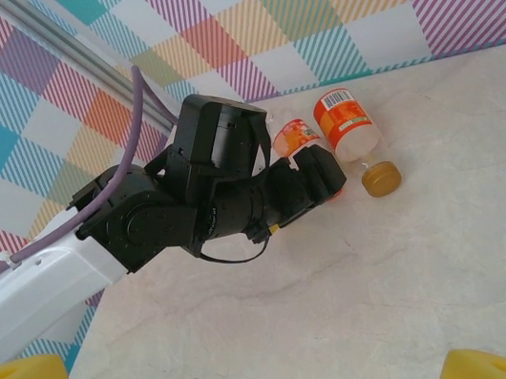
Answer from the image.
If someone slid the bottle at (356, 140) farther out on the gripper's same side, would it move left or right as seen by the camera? right
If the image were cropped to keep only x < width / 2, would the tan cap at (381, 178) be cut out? yes
